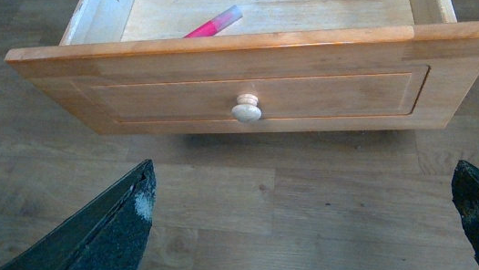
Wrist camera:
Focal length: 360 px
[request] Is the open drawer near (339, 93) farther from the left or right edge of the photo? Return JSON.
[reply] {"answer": "left"}
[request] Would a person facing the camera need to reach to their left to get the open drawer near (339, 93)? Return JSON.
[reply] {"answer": "yes"}
